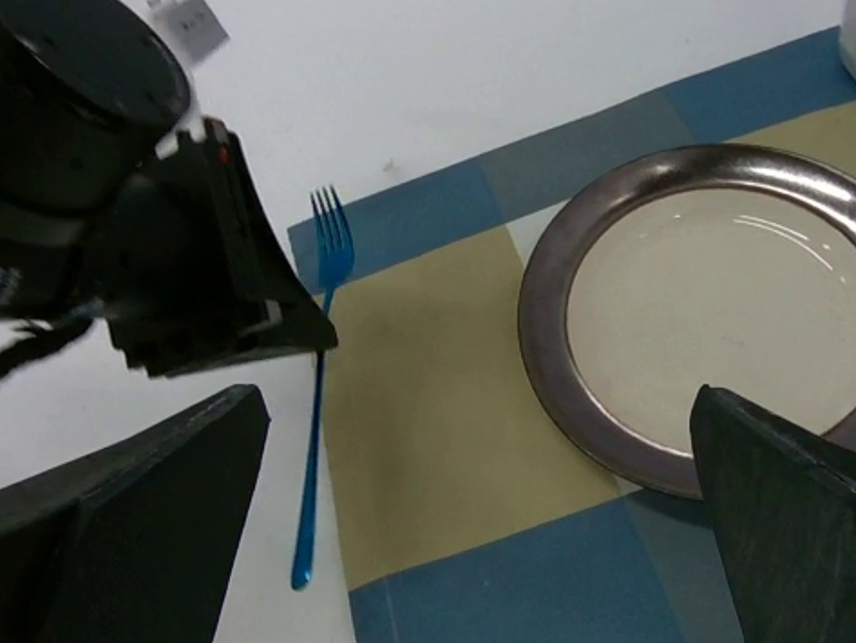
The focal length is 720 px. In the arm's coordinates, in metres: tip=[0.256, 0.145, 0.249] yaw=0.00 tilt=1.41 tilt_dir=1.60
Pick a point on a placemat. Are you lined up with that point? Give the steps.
Placemat: pixel (538, 596)
Going straight down, the gripper lands at: (591, 594)
Gap right in the image: about -0.026 m
Gap up in the image: about 0.000 m
Image right, in the arm's axes = (cos(yaw), sin(yaw)) = (cos(0.00), sin(0.00)) = (1.000, 0.000)
Image up, in the arm's axes = (-sin(yaw), cos(yaw)) = (0.000, 1.000)
Move = gap right * image right + gap up * image up = -0.026 * (1.000, 0.000) + 0.000 * (0.000, 1.000) = (-0.026, 0.000) m
New position = tip + move = (0.256, 0.145) + (-0.026, 0.000) = (0.230, 0.145) m
Distance to move = sqrt((-0.026)^2 + 0.000^2) = 0.026 m
Lined up (within 0.02 m)? 0.026 >= 0.02, so no
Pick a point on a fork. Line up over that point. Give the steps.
Fork: pixel (337, 249)
Going straight down, the gripper lands at: (591, 594)
Gap right in the image: about -0.156 m
Gap up in the image: about 0.230 m
Image right, in the arm's axes = (cos(yaw), sin(yaw)) = (cos(0.00), sin(0.00)) = (1.000, 0.000)
Image up, in the arm's axes = (-sin(yaw), cos(yaw)) = (0.000, 1.000)
Move = gap right * image right + gap up * image up = -0.156 * (1.000, 0.000) + 0.230 * (0.000, 1.000) = (-0.156, 0.230) m
New position = tip + move = (0.256, 0.145) + (-0.156, 0.230) = (0.100, 0.375) m
Distance to move = sqrt((-0.156)^2 + 0.230^2) = 0.278 m
Lined up to begin with (within 0.02 m)? 0.278 >= 0.02, so no
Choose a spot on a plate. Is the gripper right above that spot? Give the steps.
Plate: pixel (746, 270)
Going straight down, the gripper lands at: (591, 594)
Gap right in the image: about 0.106 m
Gap up in the image: about 0.171 m
Image right, in the arm's axes = (cos(yaw), sin(yaw)) = (cos(0.00), sin(0.00)) = (1.000, 0.000)
Image up, in the arm's axes = (-sin(yaw), cos(yaw)) = (0.000, 1.000)
Move = gap right * image right + gap up * image up = 0.106 * (1.000, 0.000) + 0.171 * (0.000, 1.000) = (0.106, 0.171) m
New position = tip + move = (0.256, 0.145) + (0.106, 0.171) = (0.362, 0.316) m
Distance to move = sqrt(0.106^2 + 0.171^2) = 0.201 m
Lined up (within 0.02 m)? 0.201 >= 0.02, so no
